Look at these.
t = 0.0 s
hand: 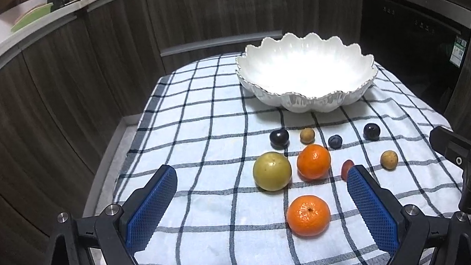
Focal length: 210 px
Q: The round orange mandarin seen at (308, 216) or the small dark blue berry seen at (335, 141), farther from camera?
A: The small dark blue berry
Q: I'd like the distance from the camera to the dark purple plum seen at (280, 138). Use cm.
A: Approximately 29.7 centimeters
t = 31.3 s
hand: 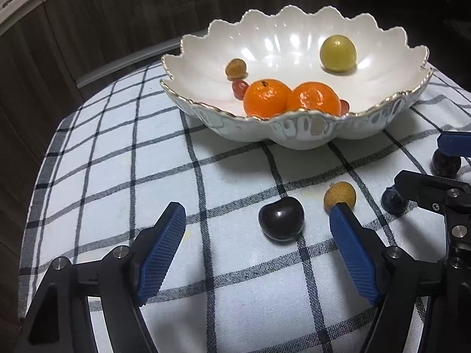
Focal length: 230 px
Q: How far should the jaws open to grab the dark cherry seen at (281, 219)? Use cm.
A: Approximately 2.8 centimeters
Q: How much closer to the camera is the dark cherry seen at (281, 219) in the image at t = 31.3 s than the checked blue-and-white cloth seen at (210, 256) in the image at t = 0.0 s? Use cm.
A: 4.3 centimeters
